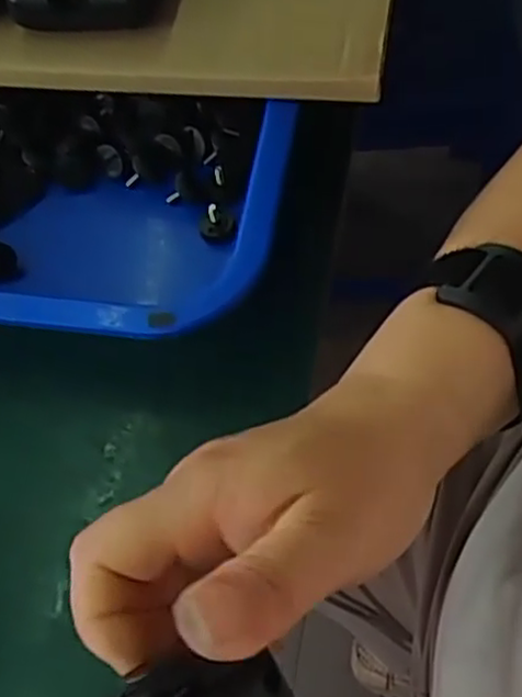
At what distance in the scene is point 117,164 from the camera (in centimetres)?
36.7

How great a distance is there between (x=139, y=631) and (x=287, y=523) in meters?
0.05

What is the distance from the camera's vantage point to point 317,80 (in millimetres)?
312

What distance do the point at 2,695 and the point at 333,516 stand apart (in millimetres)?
157

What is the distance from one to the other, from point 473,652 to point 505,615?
2.7cm

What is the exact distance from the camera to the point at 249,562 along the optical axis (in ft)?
0.62

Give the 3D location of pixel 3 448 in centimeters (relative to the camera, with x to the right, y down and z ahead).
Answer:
(-10.6, 4.1, 31.8)

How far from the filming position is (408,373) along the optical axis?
0.24 m

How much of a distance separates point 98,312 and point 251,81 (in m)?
0.12

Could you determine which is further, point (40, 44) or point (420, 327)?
point (40, 44)

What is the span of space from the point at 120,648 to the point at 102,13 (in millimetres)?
260

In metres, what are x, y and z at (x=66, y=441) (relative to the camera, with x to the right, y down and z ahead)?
(-0.081, 0.039, 0.317)

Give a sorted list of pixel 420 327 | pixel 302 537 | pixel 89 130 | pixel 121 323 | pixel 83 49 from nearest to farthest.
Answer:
pixel 302 537
pixel 420 327
pixel 121 323
pixel 83 49
pixel 89 130

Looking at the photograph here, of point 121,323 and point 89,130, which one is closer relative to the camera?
point 121,323

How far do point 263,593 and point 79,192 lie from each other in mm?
247

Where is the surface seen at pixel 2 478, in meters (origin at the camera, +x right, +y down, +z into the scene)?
(-0.105, 0.053, 0.311)

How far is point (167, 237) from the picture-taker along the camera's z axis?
1.162 feet

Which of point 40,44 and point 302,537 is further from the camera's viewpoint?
point 40,44

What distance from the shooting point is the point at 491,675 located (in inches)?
13.38

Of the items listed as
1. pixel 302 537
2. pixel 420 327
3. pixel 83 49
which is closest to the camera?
pixel 302 537

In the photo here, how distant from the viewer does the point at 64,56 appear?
33.7 cm

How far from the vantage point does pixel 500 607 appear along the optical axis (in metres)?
0.36

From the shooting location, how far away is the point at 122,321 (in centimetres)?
28.9
